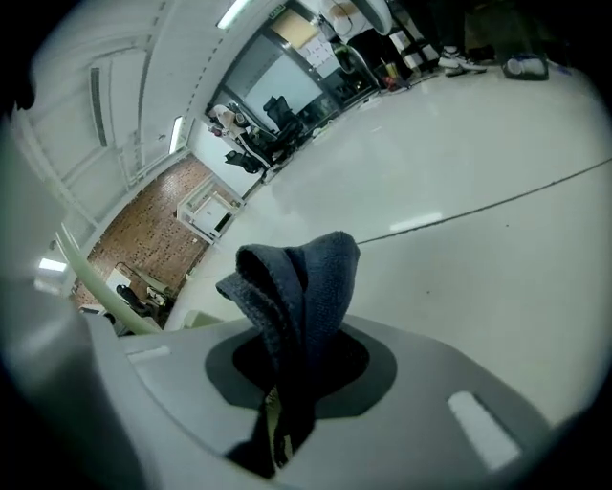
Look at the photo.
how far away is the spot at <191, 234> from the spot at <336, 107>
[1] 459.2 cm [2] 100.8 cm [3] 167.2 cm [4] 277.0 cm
[1]
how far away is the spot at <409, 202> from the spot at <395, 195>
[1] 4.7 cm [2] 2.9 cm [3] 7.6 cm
[2]
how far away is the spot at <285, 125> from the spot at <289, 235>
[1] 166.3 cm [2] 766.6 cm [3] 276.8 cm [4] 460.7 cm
[3]
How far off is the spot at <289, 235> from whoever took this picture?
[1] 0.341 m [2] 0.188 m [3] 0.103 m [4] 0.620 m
[1]
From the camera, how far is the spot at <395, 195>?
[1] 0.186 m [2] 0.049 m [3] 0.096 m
[1]
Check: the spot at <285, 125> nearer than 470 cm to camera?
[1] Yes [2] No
[1]
